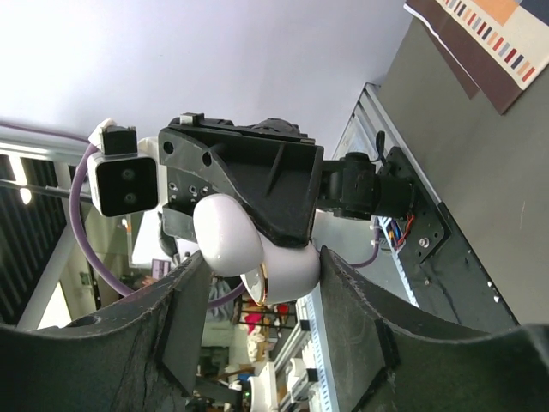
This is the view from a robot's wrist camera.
### Tell me the distance between the camera and the case at (x=296, y=267). Give it in millimeters.
Estimated at 129 mm.

### Tell me the distance between the camera and the spot at pixel (x=310, y=117). Give it in millimeters.
Estimated at 739 mm.

### Tell me the distance between the camera and the spot at pixel (x=194, y=178). Give it in millimeters.
Estimated at 220 mm.

